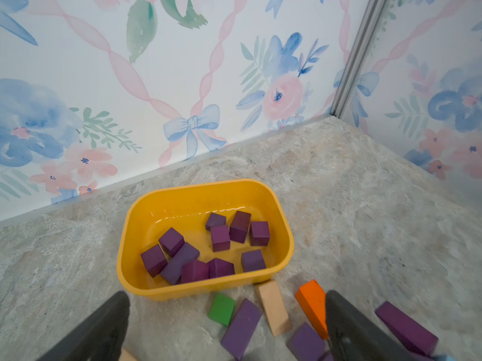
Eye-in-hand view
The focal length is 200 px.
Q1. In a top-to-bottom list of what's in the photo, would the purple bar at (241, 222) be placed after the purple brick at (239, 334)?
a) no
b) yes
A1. a

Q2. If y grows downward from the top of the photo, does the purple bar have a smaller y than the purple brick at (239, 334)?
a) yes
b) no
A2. a

